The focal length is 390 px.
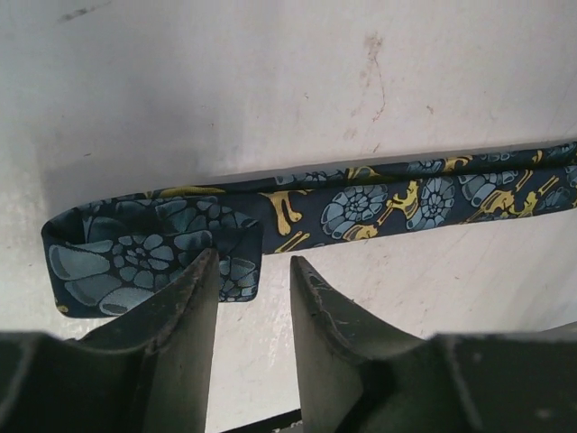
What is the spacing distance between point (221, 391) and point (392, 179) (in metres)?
0.175

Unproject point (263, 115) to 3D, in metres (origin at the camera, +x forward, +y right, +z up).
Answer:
(0.170, -0.011, 0.044)

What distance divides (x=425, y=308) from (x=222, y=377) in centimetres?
17.8

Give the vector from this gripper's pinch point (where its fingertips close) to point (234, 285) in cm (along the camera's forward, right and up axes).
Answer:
(1.9, -0.9, -1.2)

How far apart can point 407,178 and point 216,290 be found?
12.7 centimetres

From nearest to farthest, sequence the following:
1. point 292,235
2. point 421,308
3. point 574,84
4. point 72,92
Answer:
point 72,92
point 292,235
point 574,84
point 421,308

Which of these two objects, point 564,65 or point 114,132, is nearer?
point 114,132

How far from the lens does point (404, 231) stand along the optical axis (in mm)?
238

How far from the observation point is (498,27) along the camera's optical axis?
8.33 inches

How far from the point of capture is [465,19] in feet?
0.650

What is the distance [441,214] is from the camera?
24.5 cm

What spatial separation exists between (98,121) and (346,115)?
0.113 meters

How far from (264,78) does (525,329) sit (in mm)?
454

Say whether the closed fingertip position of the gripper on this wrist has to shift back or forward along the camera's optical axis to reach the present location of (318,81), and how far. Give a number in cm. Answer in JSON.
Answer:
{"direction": "forward", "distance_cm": 2.6}

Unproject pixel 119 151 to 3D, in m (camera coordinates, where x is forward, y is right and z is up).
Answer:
(0.147, -0.066, 0.026)

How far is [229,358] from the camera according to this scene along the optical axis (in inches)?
9.51

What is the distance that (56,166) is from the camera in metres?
0.138

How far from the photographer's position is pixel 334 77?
178mm

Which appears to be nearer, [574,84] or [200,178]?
[200,178]

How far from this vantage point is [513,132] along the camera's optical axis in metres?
0.263

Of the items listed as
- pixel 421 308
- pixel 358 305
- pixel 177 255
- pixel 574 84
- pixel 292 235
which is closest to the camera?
pixel 358 305

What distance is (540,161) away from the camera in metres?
0.282

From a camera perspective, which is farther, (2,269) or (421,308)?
(421,308)

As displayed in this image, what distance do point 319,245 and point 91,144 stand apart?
12.1 cm

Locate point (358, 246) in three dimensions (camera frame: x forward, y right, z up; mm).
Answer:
(246, 43, -19)

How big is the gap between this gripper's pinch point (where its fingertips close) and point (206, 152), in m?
0.053

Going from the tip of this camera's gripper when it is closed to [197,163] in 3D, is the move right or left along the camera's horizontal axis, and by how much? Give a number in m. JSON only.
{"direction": "left", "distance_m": 0.025}
